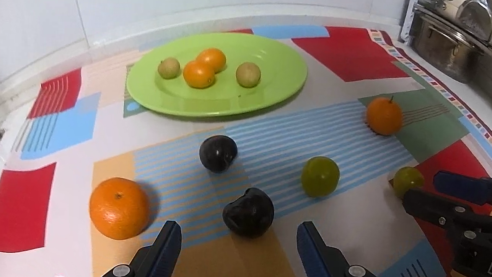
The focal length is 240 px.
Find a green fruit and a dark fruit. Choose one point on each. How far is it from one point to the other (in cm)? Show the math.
Green fruit: at (321, 172), depth ≈ 15.2 cm
Dark fruit: at (249, 215), depth ≈ 13.2 cm
Offset in the image plane ≈ 5.5 cm
Depth offset = 15.2 - 13.2 = 2.0 cm
Distance = sqrt(offset in the image plane^2 + depth offset^2) = sqrt(5.5^2 + 2.0^2) = 5.9 cm
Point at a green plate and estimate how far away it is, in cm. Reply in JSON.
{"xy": [283, 67], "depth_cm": 27.0}
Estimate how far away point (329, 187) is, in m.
0.153
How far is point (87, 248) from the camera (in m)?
0.137
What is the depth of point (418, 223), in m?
0.146
